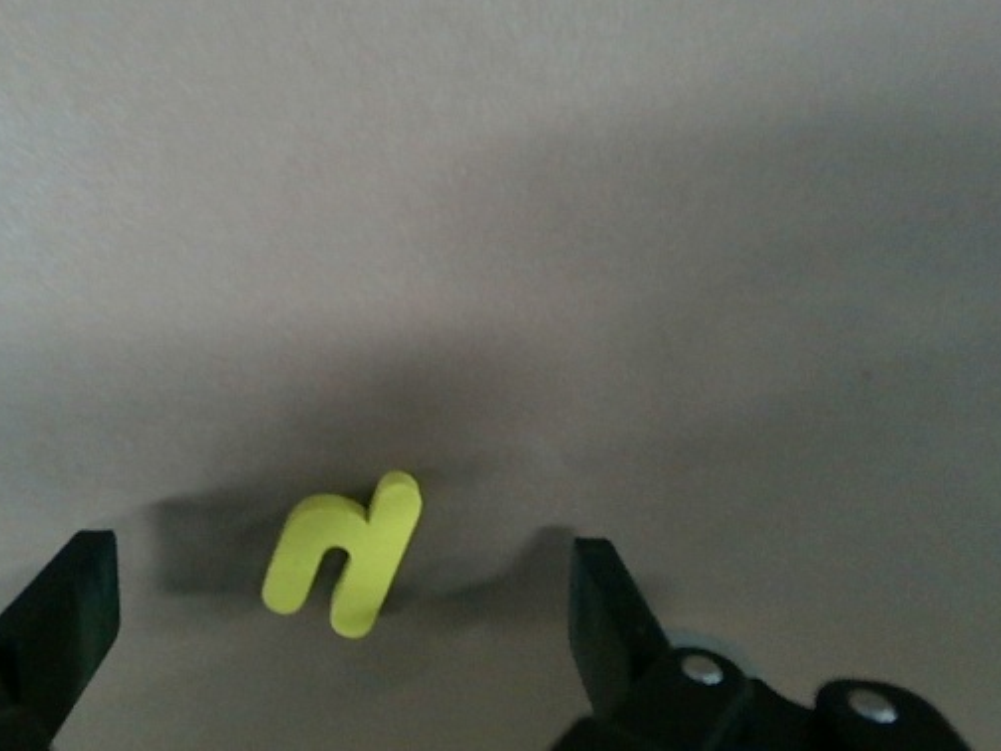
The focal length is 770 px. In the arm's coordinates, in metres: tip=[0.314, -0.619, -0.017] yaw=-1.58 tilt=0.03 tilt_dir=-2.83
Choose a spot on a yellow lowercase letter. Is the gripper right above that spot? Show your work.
Yellow lowercase letter: pixel (374, 555)
Going straight down, the gripper lands at: (345, 573)
Gap right in the picture ≈ 0.007 m
Gap up in the picture ≈ 0.012 m
Picture right, in the arm's axes = (cos(yaw), sin(yaw)) = (cos(-1.58), sin(-1.58)) = (-0.009, -1.000)
Picture up, in the arm's axes = (-sin(yaw), cos(yaw)) = (1.000, -0.009)
Move = gap right * picture right + gap up * picture up = 0.007 * (-0.009, -1.000) + 0.012 * (1.000, -0.009) = (0.012, -0.007) m
Target = tip + move = (0.314, -0.619) + (0.012, -0.007) = (0.326, -0.626) m
Length of the move = sqrt(0.012^2 + (-0.007)^2) = 0.014 m
Lined up (within 0.02 m)? 0.014 < 0.02, so yes
